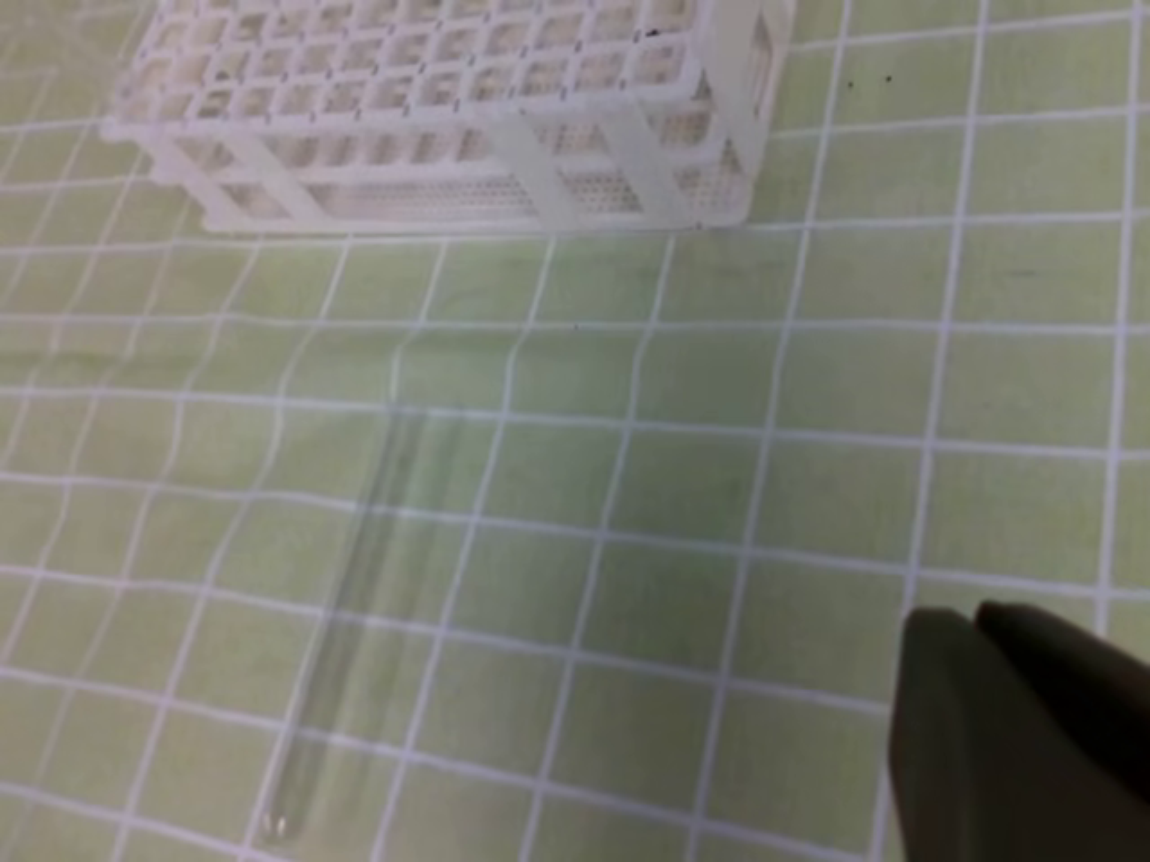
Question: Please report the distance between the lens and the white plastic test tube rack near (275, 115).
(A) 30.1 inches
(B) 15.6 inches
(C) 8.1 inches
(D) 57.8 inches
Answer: (B) 15.6 inches

